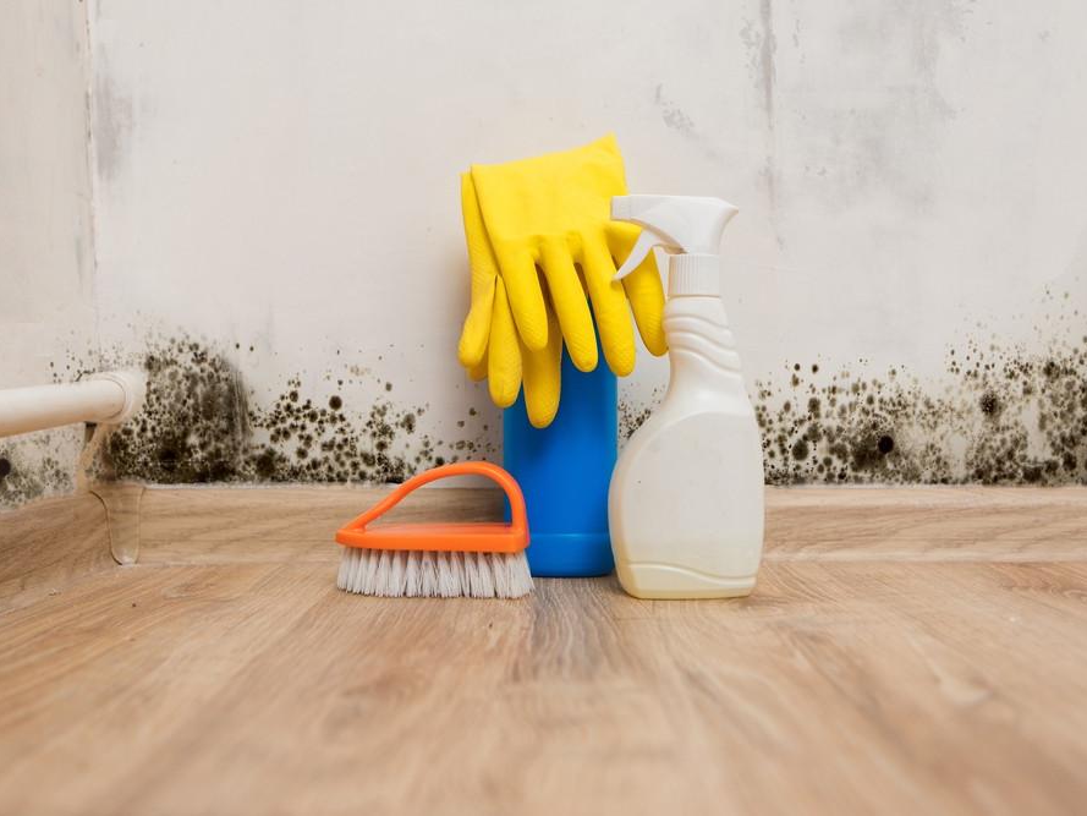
how big is the scrub brush lengthwise
(in millimetres) Number only.
127
open gripper how much for the spray bottle cap? (in millimetres) Number only.
83
How broad is the pair of rubber gloves? (in millimetres) Number only.
129
Set the gripper width for the blue plastic bottle at x=567, y=474: how wide is it? (in millimetres) Number only.
73
